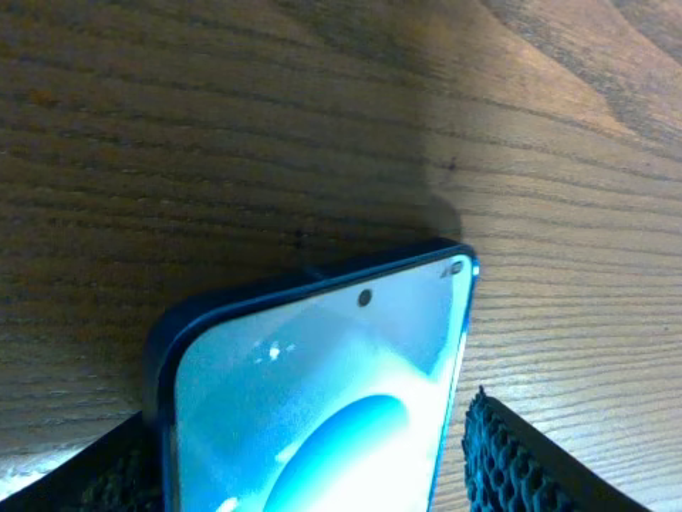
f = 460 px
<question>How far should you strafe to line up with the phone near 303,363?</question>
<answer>Left 0.3 cm</answer>
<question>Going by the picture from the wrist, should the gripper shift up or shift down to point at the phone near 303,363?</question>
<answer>Up</answer>
